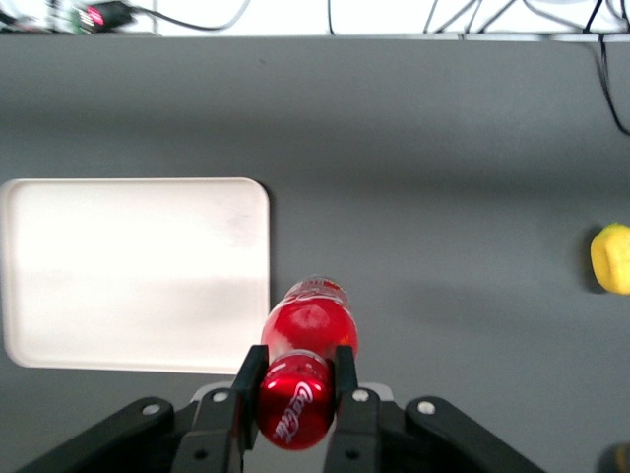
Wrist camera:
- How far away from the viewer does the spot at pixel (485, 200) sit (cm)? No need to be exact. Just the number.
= 49
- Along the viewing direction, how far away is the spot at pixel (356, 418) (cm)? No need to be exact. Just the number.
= 10
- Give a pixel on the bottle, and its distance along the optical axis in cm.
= (302, 366), 13 centimeters
